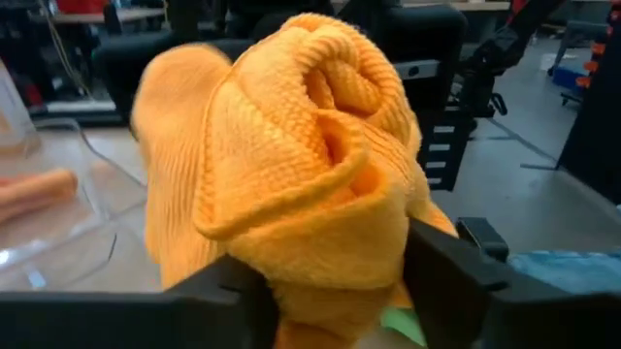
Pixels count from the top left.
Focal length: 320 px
the orange cloth at (278, 135) left/right of gripper: left
